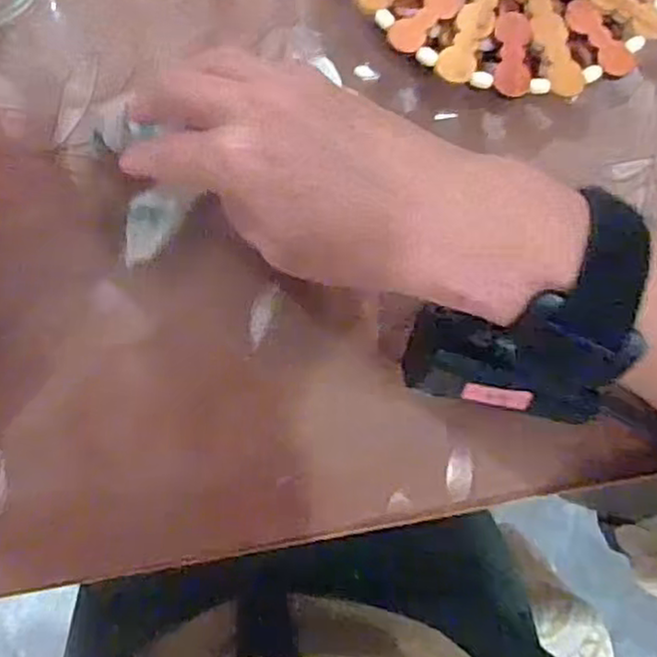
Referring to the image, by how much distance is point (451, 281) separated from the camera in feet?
0.729

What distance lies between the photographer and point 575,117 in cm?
34.3

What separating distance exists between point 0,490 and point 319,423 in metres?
0.136

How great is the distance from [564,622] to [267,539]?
1.587 ft

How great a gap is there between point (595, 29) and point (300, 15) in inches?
5.51

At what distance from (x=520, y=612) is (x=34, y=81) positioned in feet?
1.598

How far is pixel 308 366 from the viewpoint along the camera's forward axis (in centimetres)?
30.1

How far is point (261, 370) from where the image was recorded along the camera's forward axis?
29.7 cm

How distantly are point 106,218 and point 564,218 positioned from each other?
188mm

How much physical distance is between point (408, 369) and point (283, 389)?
54mm

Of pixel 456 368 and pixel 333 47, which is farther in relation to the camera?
pixel 333 47

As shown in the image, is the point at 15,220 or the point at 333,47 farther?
the point at 333,47

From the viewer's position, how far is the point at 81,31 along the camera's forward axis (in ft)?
0.981

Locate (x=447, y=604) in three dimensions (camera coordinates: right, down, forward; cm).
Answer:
(7.5, 18.3, 51.5)

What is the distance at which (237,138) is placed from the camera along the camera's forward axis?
8.98 inches

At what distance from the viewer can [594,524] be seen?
45.37 inches

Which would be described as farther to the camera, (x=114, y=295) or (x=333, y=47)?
(x=333, y=47)

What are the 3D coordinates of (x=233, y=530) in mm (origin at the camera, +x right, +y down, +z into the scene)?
(-41, 80, 288)

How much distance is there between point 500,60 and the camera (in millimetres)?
308

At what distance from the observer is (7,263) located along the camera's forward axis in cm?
28.3

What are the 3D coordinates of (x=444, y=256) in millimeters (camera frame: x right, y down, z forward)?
(36, -25, 220)
